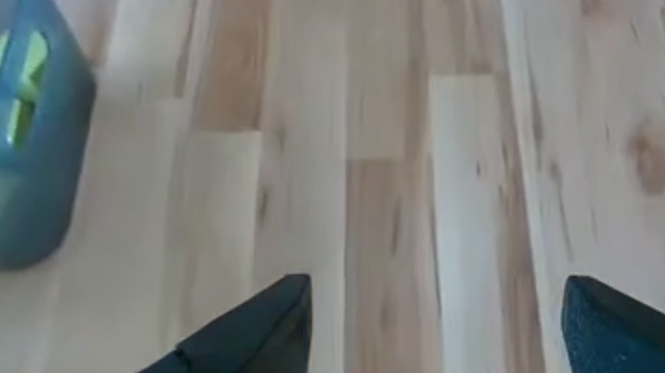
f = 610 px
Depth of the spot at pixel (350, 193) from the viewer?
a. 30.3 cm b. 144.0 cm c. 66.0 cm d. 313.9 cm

a

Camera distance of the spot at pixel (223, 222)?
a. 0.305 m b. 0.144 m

a

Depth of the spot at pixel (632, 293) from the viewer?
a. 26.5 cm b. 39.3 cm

a

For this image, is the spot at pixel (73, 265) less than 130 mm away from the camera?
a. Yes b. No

b

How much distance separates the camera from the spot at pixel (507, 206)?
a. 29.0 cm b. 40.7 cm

a

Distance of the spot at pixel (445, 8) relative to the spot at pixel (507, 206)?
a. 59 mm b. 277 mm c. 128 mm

c

